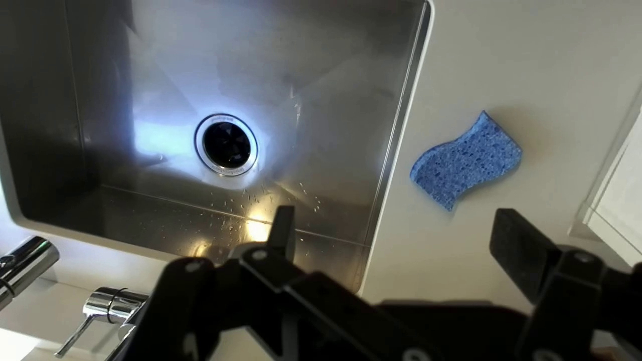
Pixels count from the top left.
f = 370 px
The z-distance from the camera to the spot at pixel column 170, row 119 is 26 in.
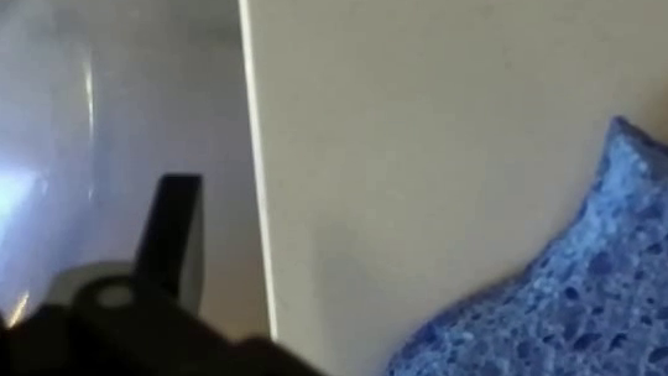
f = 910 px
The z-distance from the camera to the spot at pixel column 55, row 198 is 16 in.
